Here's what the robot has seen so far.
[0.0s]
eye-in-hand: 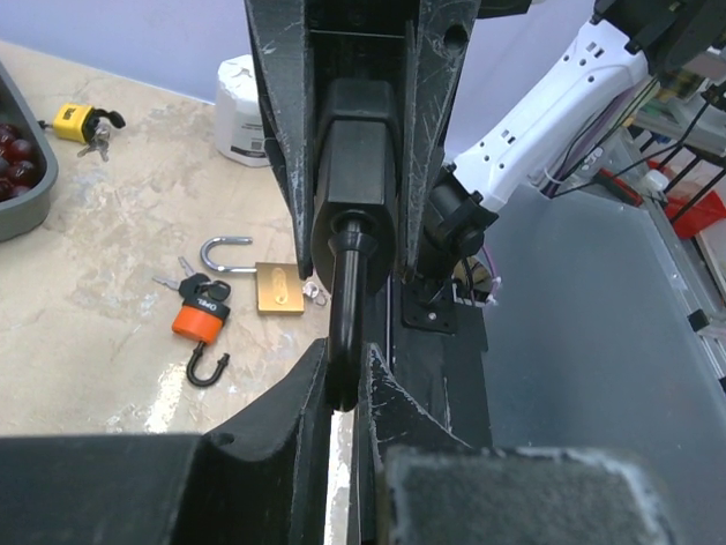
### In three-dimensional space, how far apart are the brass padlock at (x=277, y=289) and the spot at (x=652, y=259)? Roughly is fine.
The spot at (x=652, y=259) lies at a distance from the brass padlock at (x=277, y=289) of about 68 centimetres.

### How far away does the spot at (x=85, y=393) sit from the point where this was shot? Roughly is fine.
The spot at (x=85, y=393) lies at roughly 39 centimetres from the camera.

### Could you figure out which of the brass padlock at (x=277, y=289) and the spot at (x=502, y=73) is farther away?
In this photo, of the brass padlock at (x=277, y=289) and the spot at (x=502, y=73), the more distant one is the spot at (x=502, y=73).

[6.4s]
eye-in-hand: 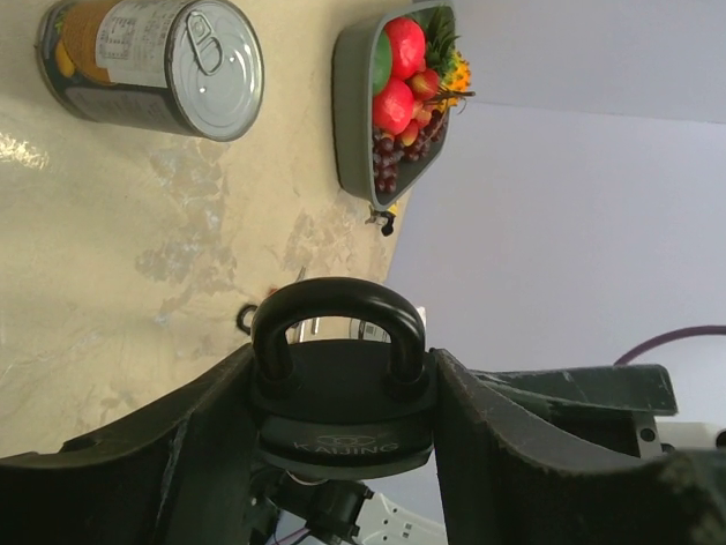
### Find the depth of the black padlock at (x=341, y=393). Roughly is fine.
From where the picture was taken, the black padlock at (x=341, y=393) is about 12 centimetres away.

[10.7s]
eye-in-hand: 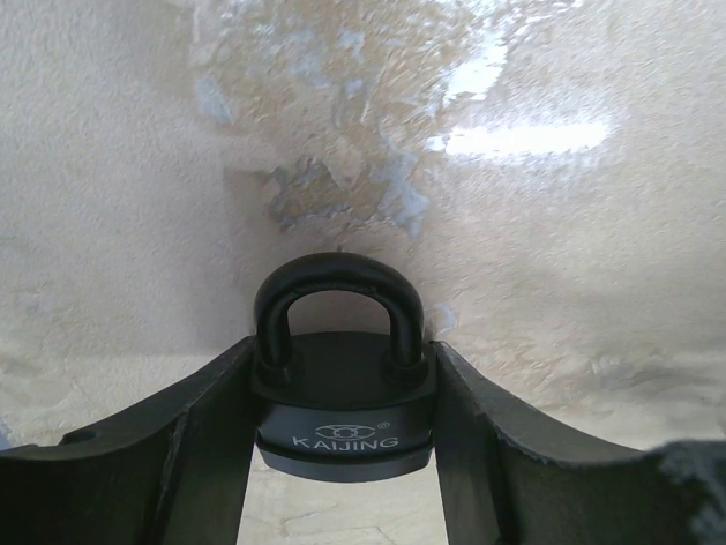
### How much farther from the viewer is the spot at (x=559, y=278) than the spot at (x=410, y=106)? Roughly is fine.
Depth-wise, the spot at (x=559, y=278) exceeds the spot at (x=410, y=106) by 3 centimetres.

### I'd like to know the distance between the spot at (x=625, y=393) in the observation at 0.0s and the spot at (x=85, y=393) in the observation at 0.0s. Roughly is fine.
The segment joining the spot at (x=625, y=393) in the observation at 0.0s and the spot at (x=85, y=393) in the observation at 0.0s has a length of 61 centimetres.

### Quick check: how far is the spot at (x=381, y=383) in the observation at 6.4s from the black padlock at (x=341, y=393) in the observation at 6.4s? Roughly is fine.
The spot at (x=381, y=383) in the observation at 6.4s and the black padlock at (x=341, y=393) in the observation at 6.4s sit about 1 centimetre from each other.

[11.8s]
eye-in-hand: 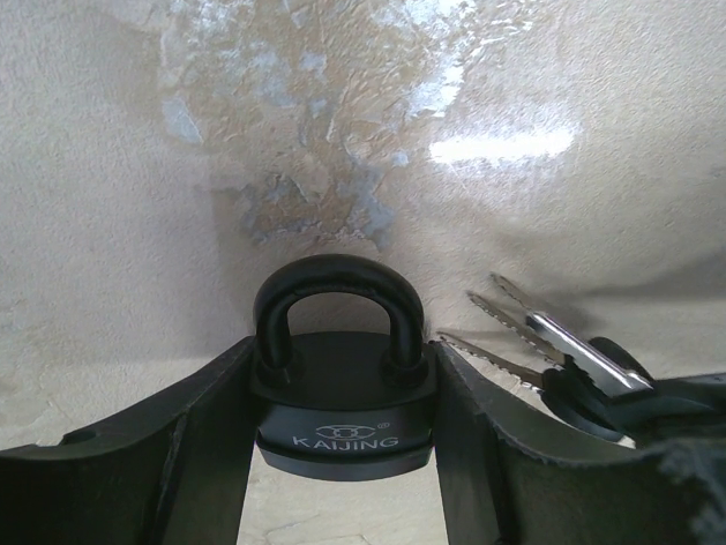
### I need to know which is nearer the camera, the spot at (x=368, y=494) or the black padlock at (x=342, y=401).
Weighing the spot at (x=368, y=494) against the black padlock at (x=342, y=401) for camera distance, the nearer is the black padlock at (x=342, y=401).

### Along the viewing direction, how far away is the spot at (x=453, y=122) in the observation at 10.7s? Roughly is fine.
The spot at (x=453, y=122) in the observation at 10.7s appears at a camera distance of 11 centimetres.

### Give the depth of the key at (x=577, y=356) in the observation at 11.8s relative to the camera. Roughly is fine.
The distance from the camera to the key at (x=577, y=356) in the observation at 11.8s comes out to 12 centimetres.

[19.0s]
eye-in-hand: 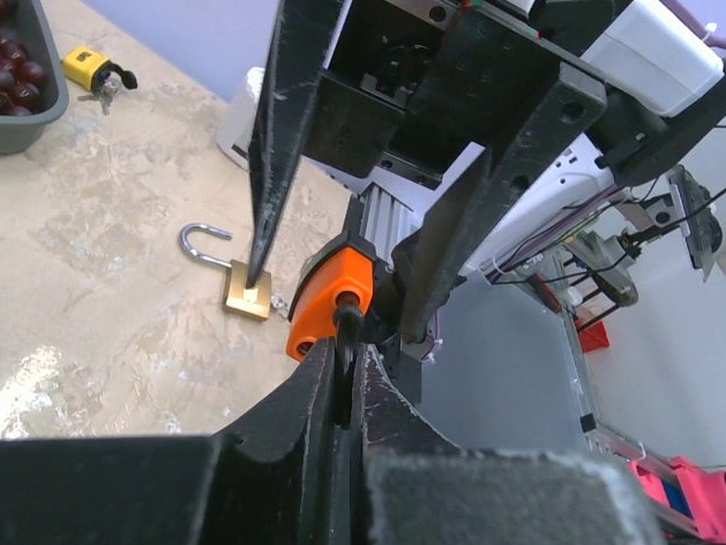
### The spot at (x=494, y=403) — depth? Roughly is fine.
The spot at (x=494, y=403) is at a depth of 68 centimetres.

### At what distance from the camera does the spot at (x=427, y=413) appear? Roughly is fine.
The spot at (x=427, y=413) lies at roughly 58 centimetres from the camera.

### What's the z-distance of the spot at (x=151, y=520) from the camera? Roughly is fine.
From where the picture was taken, the spot at (x=151, y=520) is about 3 centimetres away.

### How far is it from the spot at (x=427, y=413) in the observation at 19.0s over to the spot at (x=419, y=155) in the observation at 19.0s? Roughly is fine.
From the spot at (x=427, y=413) in the observation at 19.0s to the spot at (x=419, y=155) in the observation at 19.0s it is 44 centimetres.

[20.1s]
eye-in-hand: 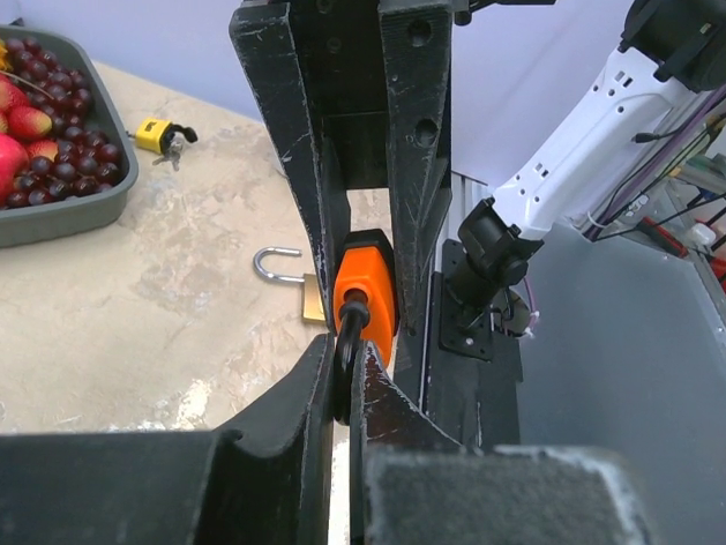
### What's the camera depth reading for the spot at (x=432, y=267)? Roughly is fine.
The estimated depth of the spot at (x=432, y=267) from the camera is 62 centimetres.

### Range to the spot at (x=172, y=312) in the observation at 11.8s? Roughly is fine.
The distance from the camera to the spot at (x=172, y=312) in the observation at 11.8s is 14 centimetres.

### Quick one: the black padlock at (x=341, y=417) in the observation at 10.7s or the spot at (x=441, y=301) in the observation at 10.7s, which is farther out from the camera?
Given the spot at (x=441, y=301) in the observation at 10.7s and the black padlock at (x=341, y=417) in the observation at 10.7s, the farther one from the lens is the spot at (x=441, y=301) in the observation at 10.7s.

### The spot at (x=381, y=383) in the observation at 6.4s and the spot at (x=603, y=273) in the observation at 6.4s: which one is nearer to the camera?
Between the spot at (x=381, y=383) in the observation at 6.4s and the spot at (x=603, y=273) in the observation at 6.4s, the one more in the foreground is the spot at (x=381, y=383) in the observation at 6.4s.

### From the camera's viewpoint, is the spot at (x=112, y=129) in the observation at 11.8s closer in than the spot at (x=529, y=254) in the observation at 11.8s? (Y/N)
Y

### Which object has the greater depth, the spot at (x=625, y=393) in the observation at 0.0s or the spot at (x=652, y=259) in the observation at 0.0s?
Looking at the spot at (x=625, y=393) in the observation at 0.0s and the spot at (x=652, y=259) in the observation at 0.0s, the one further back is the spot at (x=652, y=259) in the observation at 0.0s.

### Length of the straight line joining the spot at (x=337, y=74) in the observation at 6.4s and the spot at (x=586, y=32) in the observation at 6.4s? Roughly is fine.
Straight-line distance, the spot at (x=337, y=74) in the observation at 6.4s to the spot at (x=586, y=32) in the observation at 6.4s: 43 centimetres.

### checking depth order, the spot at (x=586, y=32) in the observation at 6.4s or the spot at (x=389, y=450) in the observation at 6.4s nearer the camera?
Checking the spot at (x=586, y=32) in the observation at 6.4s against the spot at (x=389, y=450) in the observation at 6.4s, the one with less depth is the spot at (x=389, y=450) in the observation at 6.4s.

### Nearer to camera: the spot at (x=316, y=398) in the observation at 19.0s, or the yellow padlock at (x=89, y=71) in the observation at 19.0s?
In the comparison between the spot at (x=316, y=398) in the observation at 19.0s and the yellow padlock at (x=89, y=71) in the observation at 19.0s, the closer to the camera is the spot at (x=316, y=398) in the observation at 19.0s.

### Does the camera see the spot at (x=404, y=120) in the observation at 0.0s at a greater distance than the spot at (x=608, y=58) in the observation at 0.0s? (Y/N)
N

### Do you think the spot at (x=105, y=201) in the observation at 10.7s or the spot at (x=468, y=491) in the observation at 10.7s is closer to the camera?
For the spot at (x=105, y=201) in the observation at 10.7s versus the spot at (x=468, y=491) in the observation at 10.7s, closer to the camera is the spot at (x=468, y=491) in the observation at 10.7s.

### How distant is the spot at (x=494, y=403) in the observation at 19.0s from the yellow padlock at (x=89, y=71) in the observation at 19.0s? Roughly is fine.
As the crow flies, the yellow padlock at (x=89, y=71) in the observation at 19.0s to the spot at (x=494, y=403) in the observation at 19.0s is 70 centimetres.

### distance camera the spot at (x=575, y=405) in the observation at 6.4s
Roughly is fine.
The camera is separated from the spot at (x=575, y=405) in the observation at 6.4s by 19 centimetres.

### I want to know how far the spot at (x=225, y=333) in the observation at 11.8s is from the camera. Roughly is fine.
Seen from the camera, the spot at (x=225, y=333) in the observation at 11.8s lies at a depth of 15 centimetres.

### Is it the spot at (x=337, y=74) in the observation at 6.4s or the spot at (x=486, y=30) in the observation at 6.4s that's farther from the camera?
Between the spot at (x=337, y=74) in the observation at 6.4s and the spot at (x=486, y=30) in the observation at 6.4s, the object deeper in the scene is the spot at (x=486, y=30) in the observation at 6.4s.

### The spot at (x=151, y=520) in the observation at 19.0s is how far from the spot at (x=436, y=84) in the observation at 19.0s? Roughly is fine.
The direct distance between the spot at (x=436, y=84) in the observation at 19.0s and the spot at (x=151, y=520) in the observation at 19.0s works out to 17 centimetres.

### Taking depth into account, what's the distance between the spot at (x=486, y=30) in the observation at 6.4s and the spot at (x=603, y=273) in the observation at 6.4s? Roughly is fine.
The spot at (x=486, y=30) in the observation at 6.4s and the spot at (x=603, y=273) in the observation at 6.4s sit about 49 centimetres from each other.

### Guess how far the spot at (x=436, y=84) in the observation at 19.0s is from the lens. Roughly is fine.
The distance between the lens and the spot at (x=436, y=84) in the observation at 19.0s is 17 centimetres.

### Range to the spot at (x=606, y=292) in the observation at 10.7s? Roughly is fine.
Looking through the camera, the spot at (x=606, y=292) in the observation at 10.7s is about 14 centimetres away.

